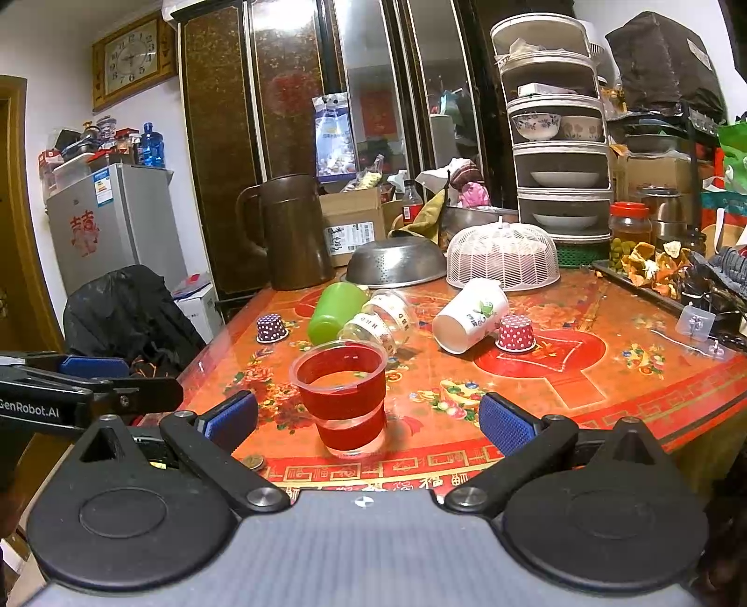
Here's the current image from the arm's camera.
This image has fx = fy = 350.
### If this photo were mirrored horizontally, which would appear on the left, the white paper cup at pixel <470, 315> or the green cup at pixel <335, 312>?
The white paper cup.

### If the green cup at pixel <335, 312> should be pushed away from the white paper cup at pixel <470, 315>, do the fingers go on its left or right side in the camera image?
Right.

